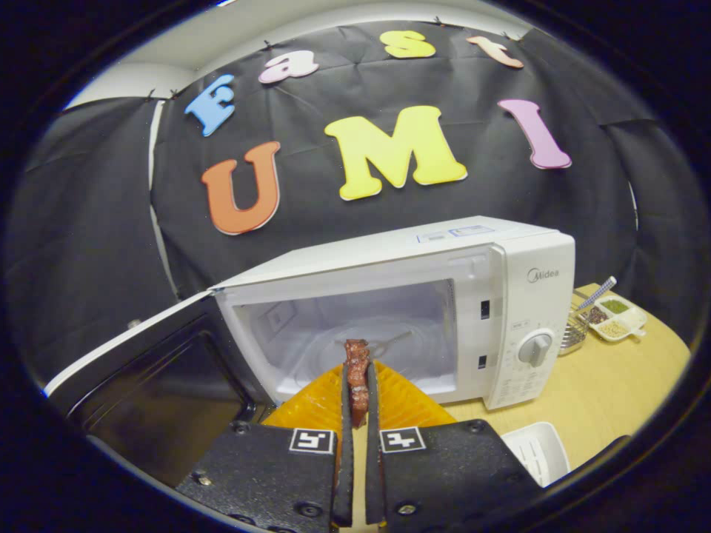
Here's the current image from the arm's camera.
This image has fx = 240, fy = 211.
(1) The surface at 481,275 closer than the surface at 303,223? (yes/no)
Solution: yes
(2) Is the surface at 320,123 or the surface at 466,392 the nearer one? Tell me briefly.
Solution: The surface at 466,392.
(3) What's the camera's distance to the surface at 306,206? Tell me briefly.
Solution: 66.6 centimetres.
